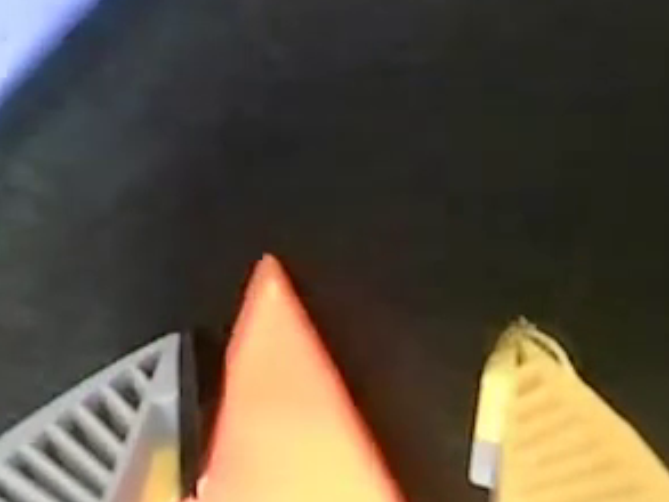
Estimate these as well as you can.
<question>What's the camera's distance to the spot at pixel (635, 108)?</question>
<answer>approx. 11.8 centimeters</answer>
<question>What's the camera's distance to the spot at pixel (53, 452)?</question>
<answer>approx. 10.3 centimeters</answer>
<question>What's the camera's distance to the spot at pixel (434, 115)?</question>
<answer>approx. 11.6 centimeters</answer>
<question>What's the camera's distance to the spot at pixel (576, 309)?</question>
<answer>approx. 12.8 centimeters</answer>
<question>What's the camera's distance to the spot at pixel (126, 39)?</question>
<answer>approx. 10.9 centimeters</answer>
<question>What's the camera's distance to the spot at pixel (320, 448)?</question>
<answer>approx. 13.0 centimeters</answer>
